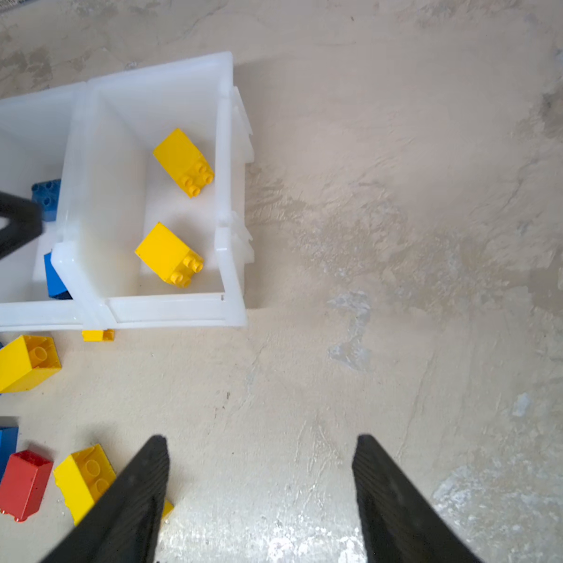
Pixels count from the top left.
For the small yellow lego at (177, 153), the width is 0.03 m.
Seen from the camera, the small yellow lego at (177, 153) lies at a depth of 0.27 m.
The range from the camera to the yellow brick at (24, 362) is 0.27 m.
